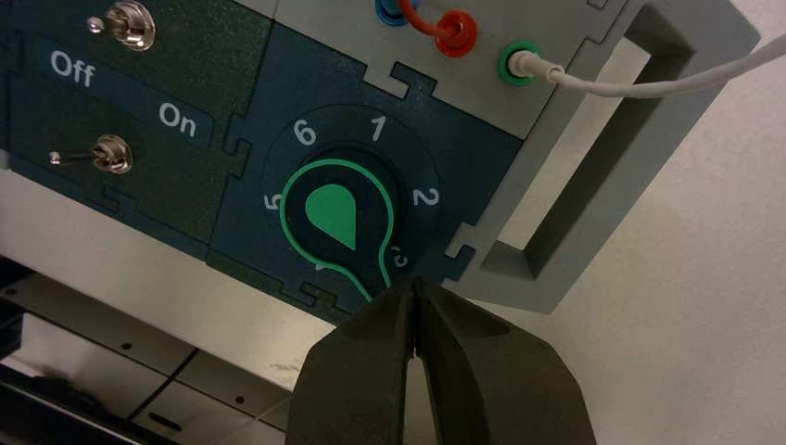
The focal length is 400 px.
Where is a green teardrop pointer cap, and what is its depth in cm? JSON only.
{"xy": [338, 209], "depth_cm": 13.6}
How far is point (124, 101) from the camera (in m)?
0.157
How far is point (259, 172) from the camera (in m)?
0.160
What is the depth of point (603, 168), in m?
0.145
